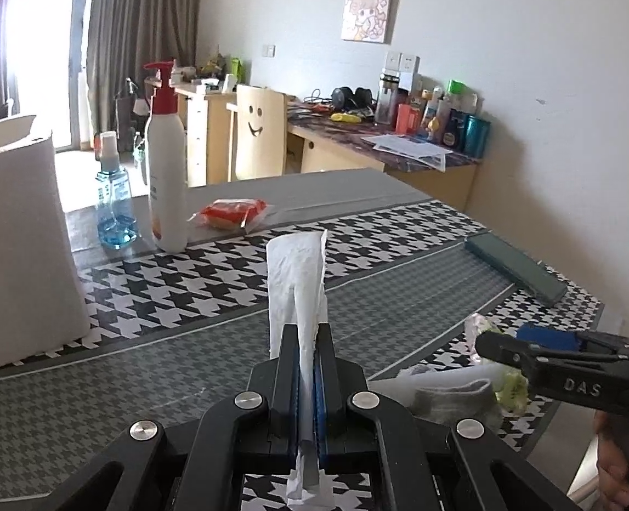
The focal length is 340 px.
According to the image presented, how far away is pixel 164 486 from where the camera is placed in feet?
0.19

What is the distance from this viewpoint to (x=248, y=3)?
2030 mm

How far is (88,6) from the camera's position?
2123mm

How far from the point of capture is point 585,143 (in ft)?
2.56

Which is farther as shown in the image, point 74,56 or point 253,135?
point 74,56

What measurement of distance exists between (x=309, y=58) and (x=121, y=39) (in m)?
2.31

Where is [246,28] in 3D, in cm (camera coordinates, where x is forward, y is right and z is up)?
(214.1, -51.4, 174.4)

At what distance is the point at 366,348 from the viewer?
0.27 metres

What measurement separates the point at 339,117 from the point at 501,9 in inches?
30.51

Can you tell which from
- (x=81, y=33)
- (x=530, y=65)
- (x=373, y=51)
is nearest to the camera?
(x=530, y=65)

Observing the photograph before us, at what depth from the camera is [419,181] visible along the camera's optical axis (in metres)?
0.85

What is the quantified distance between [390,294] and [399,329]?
0.05 m

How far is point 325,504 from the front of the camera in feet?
0.31

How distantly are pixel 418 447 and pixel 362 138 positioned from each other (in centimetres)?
98.8

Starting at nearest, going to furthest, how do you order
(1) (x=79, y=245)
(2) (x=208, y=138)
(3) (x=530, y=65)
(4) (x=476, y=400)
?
(4) (x=476, y=400), (1) (x=79, y=245), (3) (x=530, y=65), (2) (x=208, y=138)

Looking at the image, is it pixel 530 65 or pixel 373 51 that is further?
pixel 373 51

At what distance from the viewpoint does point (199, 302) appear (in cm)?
28.6

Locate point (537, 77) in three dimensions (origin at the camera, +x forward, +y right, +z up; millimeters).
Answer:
(844, 763, 597)

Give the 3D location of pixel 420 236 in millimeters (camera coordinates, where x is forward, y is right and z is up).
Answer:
(463, 150, 27)

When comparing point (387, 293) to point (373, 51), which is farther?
point (373, 51)

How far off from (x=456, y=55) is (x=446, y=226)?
0.97 meters

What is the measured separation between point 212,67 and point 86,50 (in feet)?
4.89

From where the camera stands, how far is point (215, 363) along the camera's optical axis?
234mm
